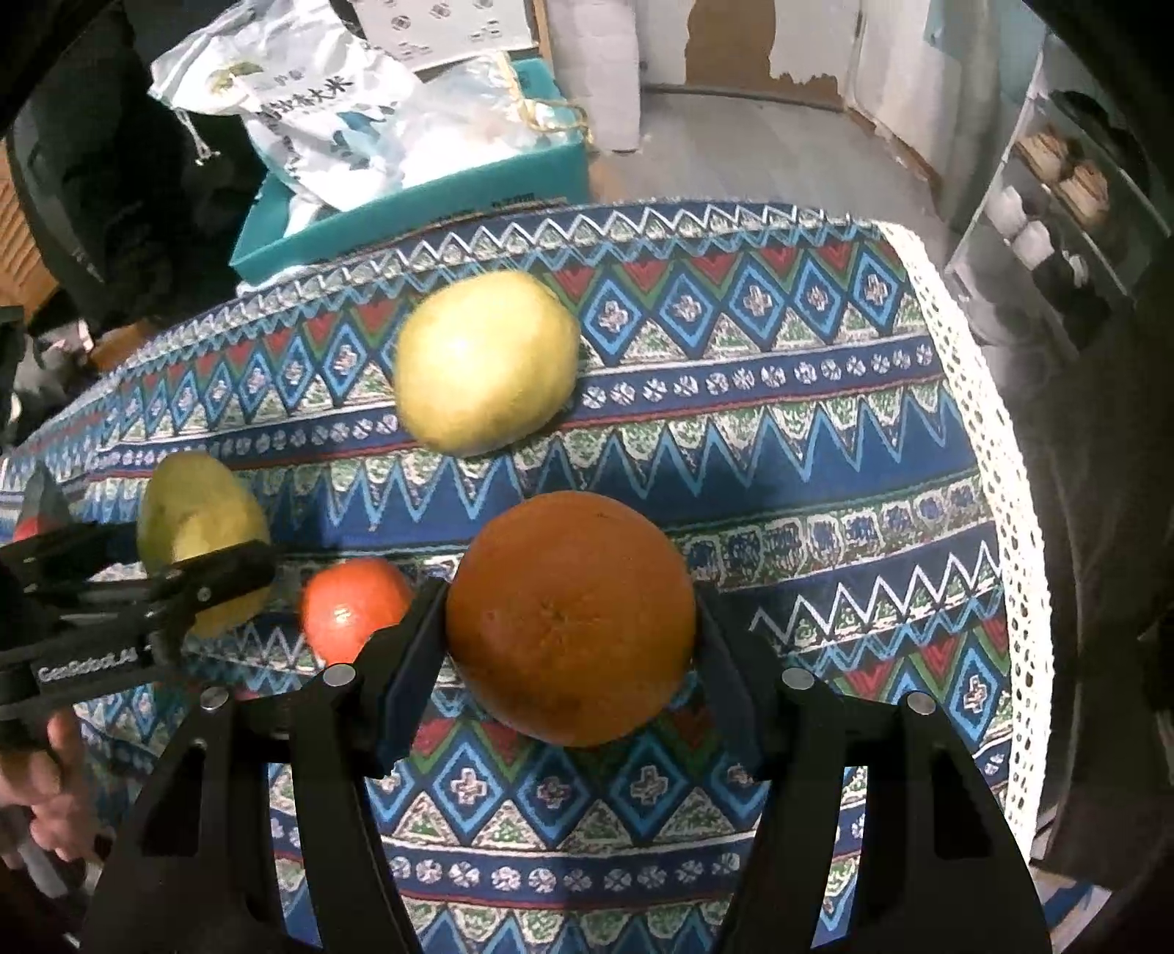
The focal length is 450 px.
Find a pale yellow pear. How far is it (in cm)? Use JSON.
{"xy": [483, 360], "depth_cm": 15.3}
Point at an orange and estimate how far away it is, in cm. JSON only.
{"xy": [571, 617], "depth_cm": 8.9}
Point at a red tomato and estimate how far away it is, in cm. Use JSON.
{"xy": [351, 606], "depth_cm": 14.4}
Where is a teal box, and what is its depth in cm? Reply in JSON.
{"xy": [410, 191], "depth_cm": 30.7}
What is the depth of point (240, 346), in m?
0.231
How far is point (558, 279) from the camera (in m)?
0.217
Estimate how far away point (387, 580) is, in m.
0.155
